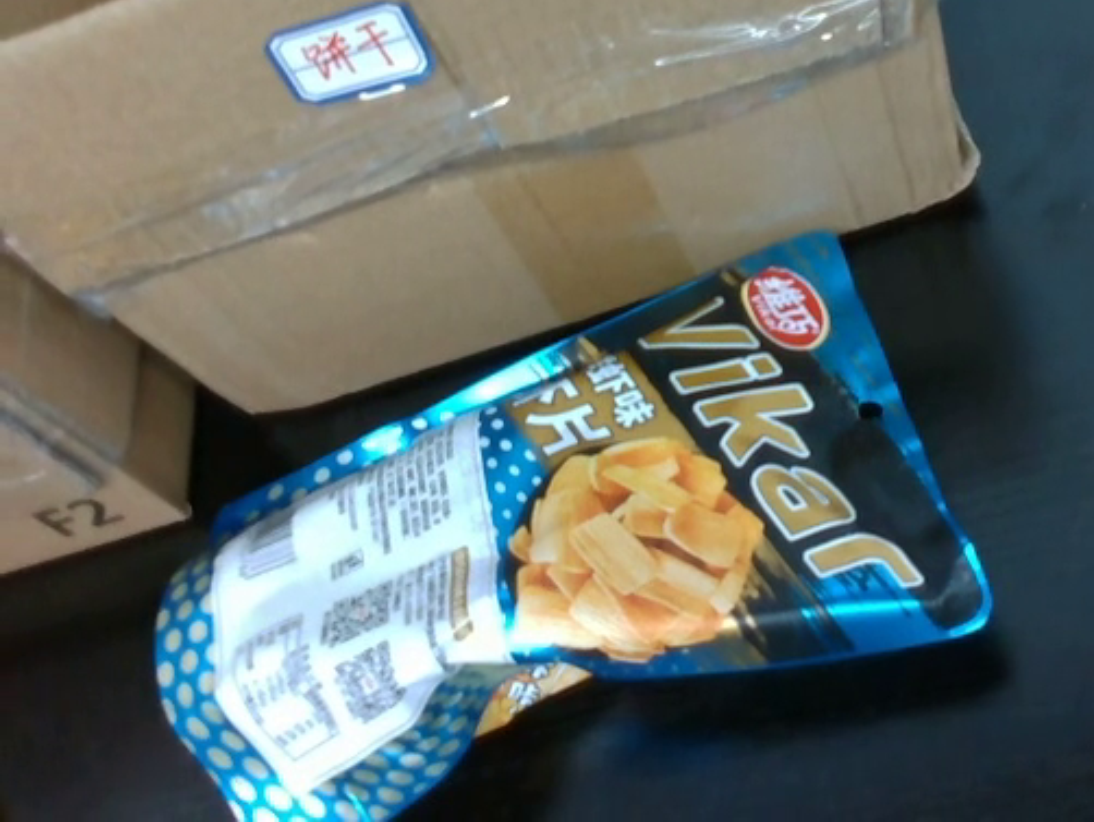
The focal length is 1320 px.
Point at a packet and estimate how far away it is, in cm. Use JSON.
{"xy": [685, 493], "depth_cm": 38.6}
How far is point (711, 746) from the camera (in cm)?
37.4
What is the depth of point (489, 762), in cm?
38.8
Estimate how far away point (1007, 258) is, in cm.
44.1
